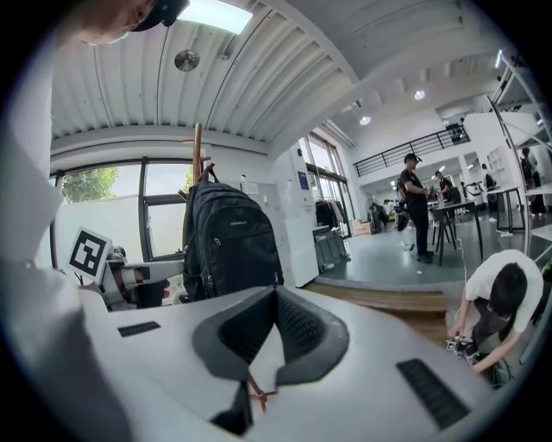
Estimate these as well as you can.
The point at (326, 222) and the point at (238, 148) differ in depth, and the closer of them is the point at (238, 148).
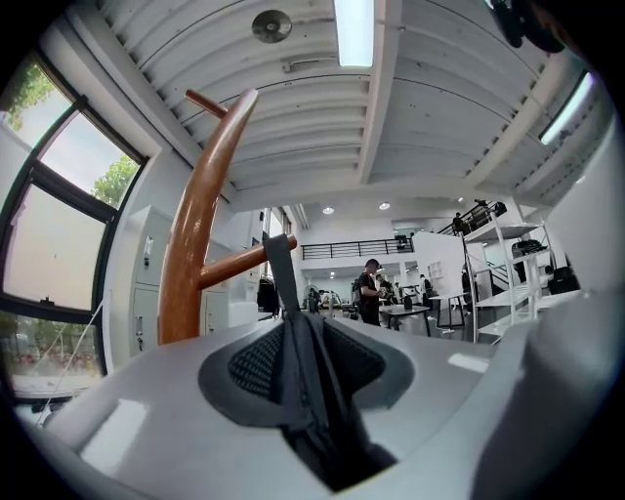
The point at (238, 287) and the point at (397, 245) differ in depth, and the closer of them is the point at (238, 287).
